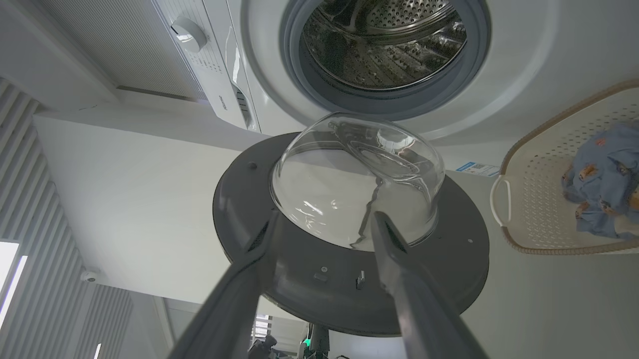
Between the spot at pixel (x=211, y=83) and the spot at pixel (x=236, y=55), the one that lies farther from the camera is the spot at pixel (x=211, y=83).
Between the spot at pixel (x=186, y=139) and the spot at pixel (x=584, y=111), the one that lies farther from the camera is the spot at pixel (x=186, y=139).
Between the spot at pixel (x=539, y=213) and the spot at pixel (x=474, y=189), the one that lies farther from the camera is the spot at pixel (x=474, y=189).
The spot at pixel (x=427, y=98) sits 484 mm from the camera.
